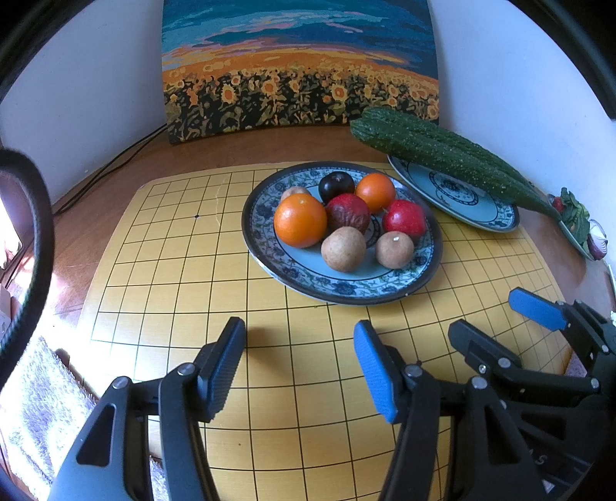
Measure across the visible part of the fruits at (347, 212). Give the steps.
True span ≈ 2.9 cm
Edge pixels: (326, 210), (370, 215)
Span in the image = √((370 - 326)² + (215 - 210)²) = 44 px
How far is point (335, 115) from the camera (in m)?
0.317
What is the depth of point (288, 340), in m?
0.120
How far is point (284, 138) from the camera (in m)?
0.288
